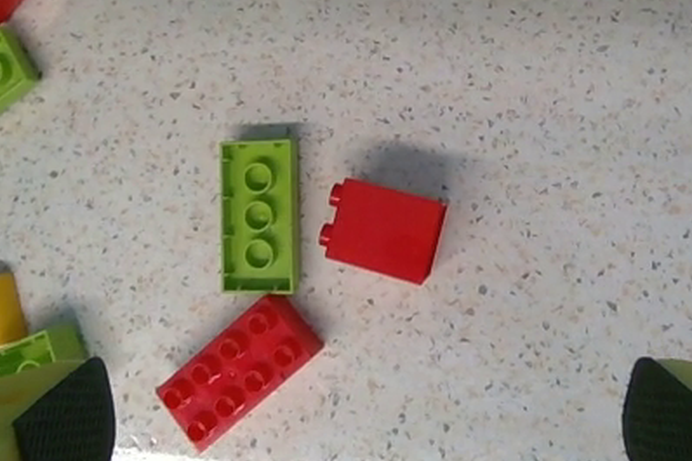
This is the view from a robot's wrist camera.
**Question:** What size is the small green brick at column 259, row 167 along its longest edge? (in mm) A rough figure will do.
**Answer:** I'd say 63 mm.

